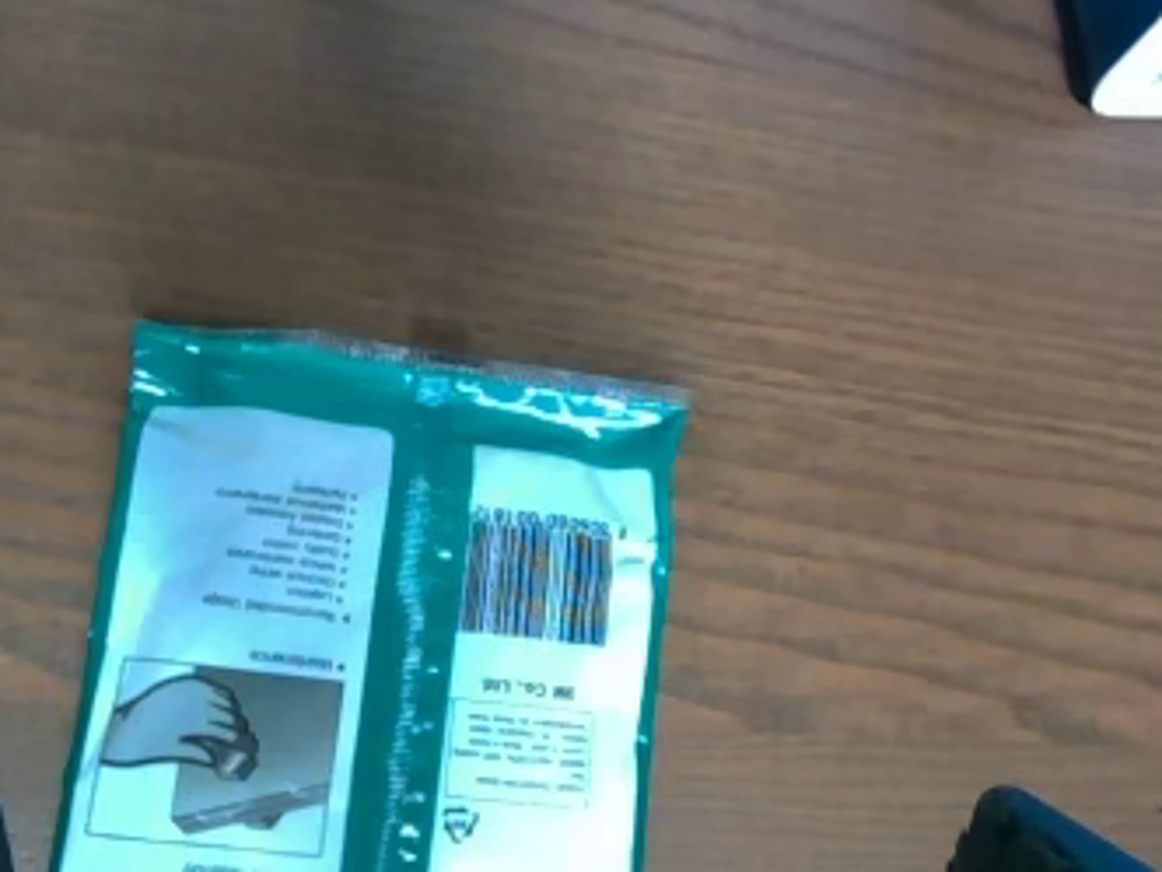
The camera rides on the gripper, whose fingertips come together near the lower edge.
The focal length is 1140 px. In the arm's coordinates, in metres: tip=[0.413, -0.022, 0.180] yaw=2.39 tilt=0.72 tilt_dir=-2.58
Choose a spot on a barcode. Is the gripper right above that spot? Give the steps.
Barcode: pixel (537, 555)
Spot straight below the gripper: (320, 768)
Error right in the image: about 0.050 m
Error up in the image: about 0.051 m
Image right, in the arm's axes = (cos(yaw), sin(yaw)) = (cos(2.39), sin(2.39)) = (-0.731, 0.683)
Image up, in the arm's axes = (-sin(yaw), cos(yaw)) = (-0.683, -0.731)
Move = error right * image right + error up * image up = 0.050 * (-0.731, 0.683) + 0.051 * (-0.683, -0.731) = (-0.071, -0.003) m
Target = tip + move = (0.413, -0.022) + (-0.071, -0.003) = (0.342, -0.025) m
Distance to move = sqrt((-0.071)^2 + (-0.003)^2) = 0.071 m
Lined up (within 0.02 m)? 0.071 >= 0.02, so no
